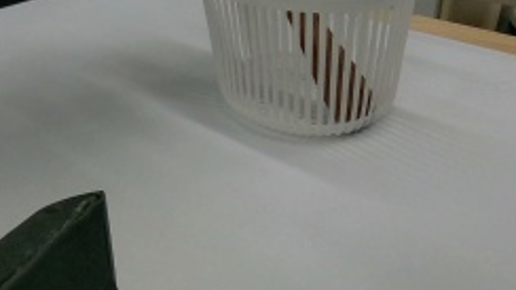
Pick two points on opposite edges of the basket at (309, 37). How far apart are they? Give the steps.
Actual size ~ 12.2 cm
Edges: (215, 59), (408, 23)
Size in the image = sqrt((408 - 215)**2 + (59 - 23)**2) = 196 px
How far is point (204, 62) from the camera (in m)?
0.39
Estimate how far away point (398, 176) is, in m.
0.26
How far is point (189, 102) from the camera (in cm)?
33.9
